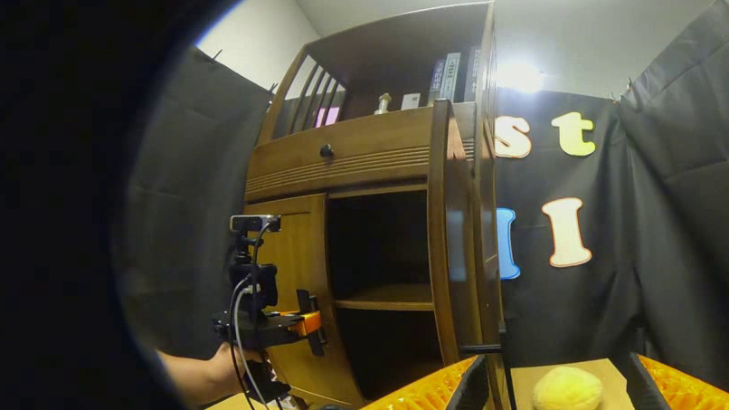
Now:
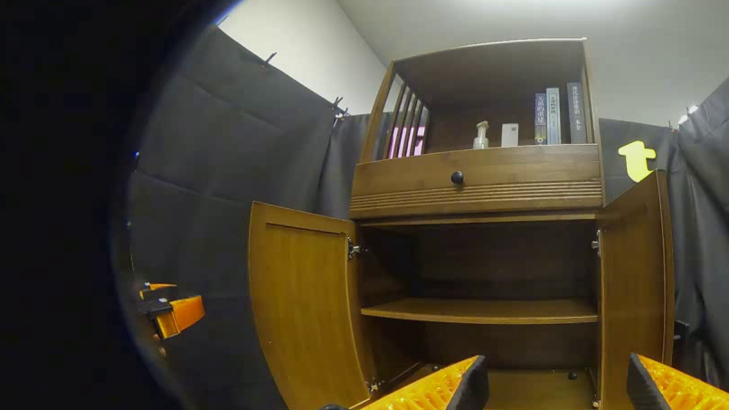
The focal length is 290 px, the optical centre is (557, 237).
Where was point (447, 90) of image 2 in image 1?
[358, 67]
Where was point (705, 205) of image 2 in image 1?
[645, 179]
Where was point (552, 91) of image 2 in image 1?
[452, 57]
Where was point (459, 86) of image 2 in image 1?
[369, 60]
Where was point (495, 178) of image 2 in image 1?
[364, 148]
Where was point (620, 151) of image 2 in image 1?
[554, 122]
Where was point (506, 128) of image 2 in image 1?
[407, 98]
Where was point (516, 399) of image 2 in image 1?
hidden
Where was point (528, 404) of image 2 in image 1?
hidden
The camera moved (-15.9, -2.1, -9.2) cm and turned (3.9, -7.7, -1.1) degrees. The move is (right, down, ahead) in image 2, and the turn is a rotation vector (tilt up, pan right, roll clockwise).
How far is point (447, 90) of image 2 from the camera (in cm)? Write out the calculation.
Same point in image 1: (358, 67)
Lens distortion: too large to triangulate
Estimated depth ≈ 82.0 cm
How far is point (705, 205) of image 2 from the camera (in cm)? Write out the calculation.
Same point in image 1: (645, 179)
Lens distortion: too large to triangulate
Estimated depth ≈ 120.7 cm
